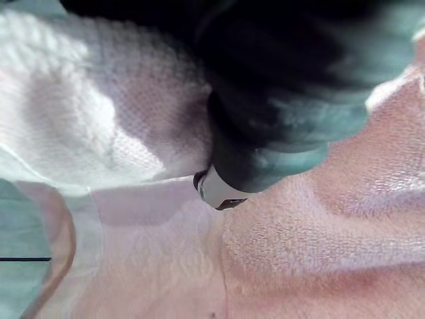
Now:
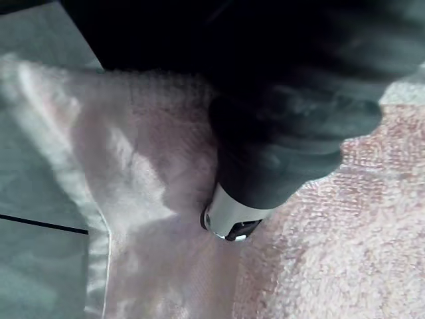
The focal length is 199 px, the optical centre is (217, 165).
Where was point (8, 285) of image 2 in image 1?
out of view
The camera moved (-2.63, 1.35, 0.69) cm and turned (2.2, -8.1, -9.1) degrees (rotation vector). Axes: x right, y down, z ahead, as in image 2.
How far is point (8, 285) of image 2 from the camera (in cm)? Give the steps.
Same point in image 1: out of view, so can't triangulate
Depth ≈ 18.3 cm
